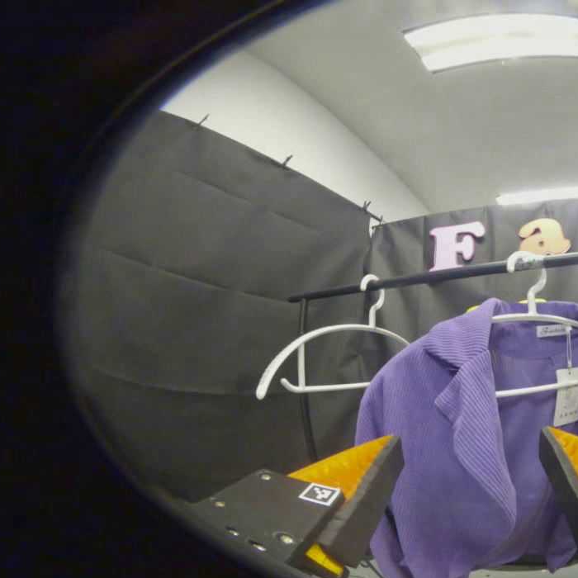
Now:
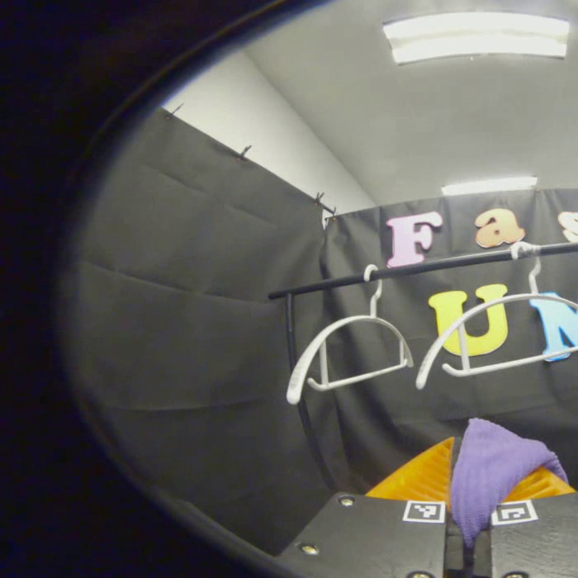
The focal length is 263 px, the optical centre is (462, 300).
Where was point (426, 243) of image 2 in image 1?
[467, 253]
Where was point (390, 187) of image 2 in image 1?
[444, 196]
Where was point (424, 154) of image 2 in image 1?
[476, 164]
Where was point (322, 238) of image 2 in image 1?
[367, 245]
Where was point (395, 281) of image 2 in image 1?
[429, 291]
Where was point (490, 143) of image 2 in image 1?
[541, 151]
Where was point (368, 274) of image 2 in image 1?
[365, 284]
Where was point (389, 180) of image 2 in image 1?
[441, 189]
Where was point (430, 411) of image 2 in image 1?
hidden
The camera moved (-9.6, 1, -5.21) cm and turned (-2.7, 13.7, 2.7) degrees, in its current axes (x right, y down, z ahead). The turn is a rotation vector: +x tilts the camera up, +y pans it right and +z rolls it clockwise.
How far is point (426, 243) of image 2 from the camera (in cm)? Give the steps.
Match in image 1: (467, 253)
Lens distortion: too large to triangulate
Depth by eye ≈ 118.9 cm
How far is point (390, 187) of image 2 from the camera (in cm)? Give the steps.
Match in image 1: (444, 196)
Lens distortion: too large to triangulate
Depth by eye ≈ 273.8 cm
